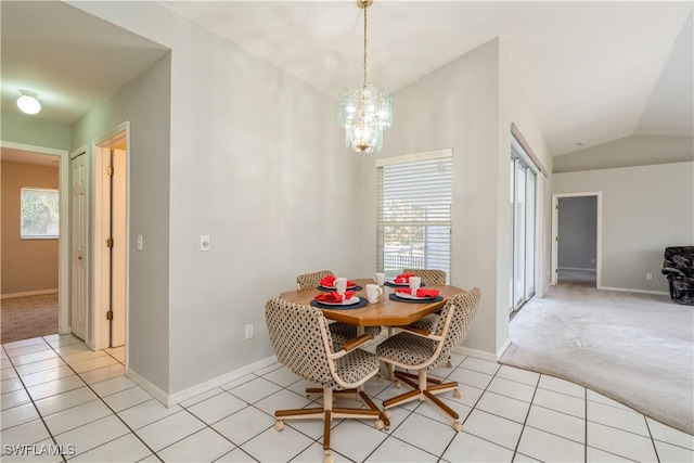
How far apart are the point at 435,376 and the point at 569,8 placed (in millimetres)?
3235

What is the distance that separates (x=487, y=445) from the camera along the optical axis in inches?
73.0

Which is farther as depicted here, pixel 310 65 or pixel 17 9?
pixel 310 65

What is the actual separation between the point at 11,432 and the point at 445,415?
2.72 meters

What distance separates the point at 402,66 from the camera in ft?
11.0

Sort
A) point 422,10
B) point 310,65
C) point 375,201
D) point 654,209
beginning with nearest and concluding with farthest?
point 422,10, point 310,65, point 375,201, point 654,209

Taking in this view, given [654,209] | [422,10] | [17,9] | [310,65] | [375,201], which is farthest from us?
[654,209]

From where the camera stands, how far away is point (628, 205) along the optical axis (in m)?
6.59

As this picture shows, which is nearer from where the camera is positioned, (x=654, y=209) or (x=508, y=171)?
(x=508, y=171)

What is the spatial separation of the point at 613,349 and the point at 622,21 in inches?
124

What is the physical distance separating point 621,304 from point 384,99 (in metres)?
5.71

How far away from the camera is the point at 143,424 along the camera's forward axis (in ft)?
6.75

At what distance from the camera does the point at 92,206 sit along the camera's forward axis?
3322 mm

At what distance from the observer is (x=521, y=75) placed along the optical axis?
3.75m

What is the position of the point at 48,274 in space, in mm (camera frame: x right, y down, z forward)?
(-5436, 789, 5883)

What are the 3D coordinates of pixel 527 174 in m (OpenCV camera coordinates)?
(2.99, -0.95, 5.35)

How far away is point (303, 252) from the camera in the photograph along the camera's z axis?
133 inches

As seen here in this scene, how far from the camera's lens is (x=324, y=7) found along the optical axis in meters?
2.41

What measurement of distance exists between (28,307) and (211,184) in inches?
185

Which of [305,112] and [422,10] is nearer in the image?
[422,10]

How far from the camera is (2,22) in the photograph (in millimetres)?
1955

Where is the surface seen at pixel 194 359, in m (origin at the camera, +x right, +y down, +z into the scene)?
(-1.15, 0.97, 2.44)

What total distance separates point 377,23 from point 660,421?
349 cm
